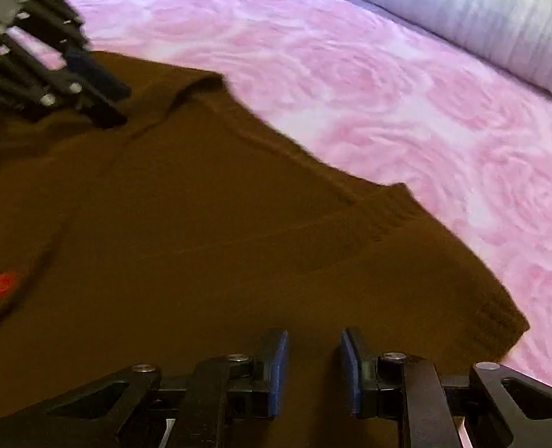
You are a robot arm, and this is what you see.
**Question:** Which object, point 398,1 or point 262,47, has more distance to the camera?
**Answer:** Point 398,1.

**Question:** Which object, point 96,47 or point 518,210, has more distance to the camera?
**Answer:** Point 96,47.

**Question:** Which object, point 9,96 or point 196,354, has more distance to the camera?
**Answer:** Point 9,96.

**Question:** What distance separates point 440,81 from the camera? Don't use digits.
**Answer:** Thirty-nine centimetres.

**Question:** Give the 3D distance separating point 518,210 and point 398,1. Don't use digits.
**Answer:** Thirty-two centimetres.

